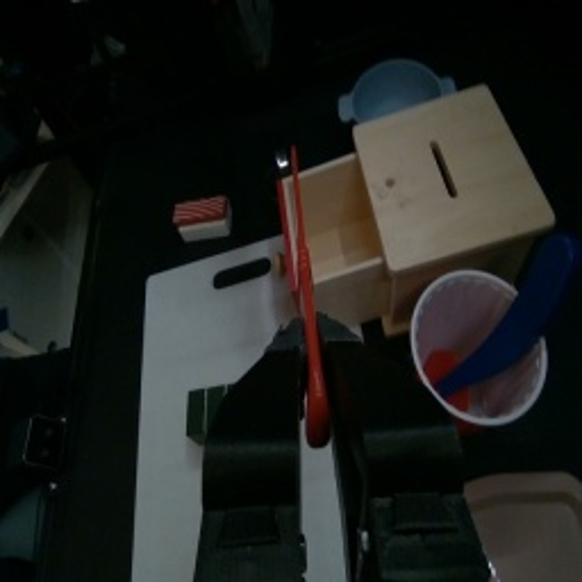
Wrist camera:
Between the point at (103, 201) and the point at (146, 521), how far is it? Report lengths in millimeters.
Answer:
around 419 mm
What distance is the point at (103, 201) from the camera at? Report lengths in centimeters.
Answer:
around 60.6 cm
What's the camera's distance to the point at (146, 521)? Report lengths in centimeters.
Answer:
around 36.3 cm
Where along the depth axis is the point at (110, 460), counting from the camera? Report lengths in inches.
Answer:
around 15.7 in
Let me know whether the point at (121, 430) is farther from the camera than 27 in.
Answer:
no
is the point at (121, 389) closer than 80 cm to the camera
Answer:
yes
